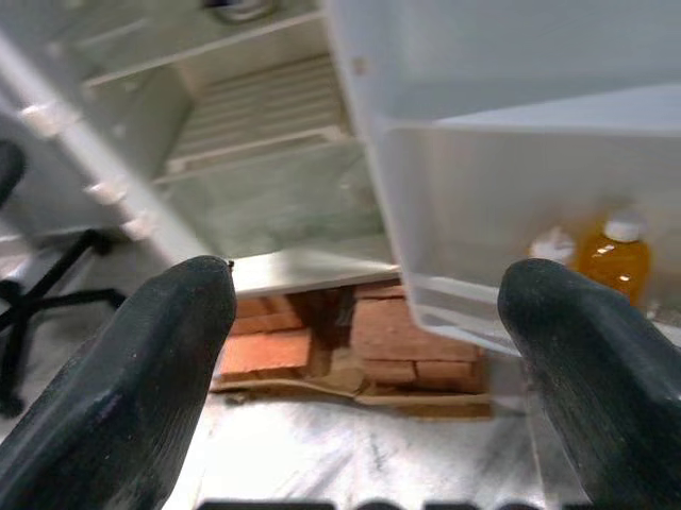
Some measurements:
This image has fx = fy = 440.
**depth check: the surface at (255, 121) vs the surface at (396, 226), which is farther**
the surface at (255, 121)

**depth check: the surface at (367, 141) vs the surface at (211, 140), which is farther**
the surface at (211, 140)

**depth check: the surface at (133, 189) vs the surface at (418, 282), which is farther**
the surface at (133, 189)

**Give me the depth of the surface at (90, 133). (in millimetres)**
622mm

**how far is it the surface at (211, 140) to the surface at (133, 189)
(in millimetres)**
149mm

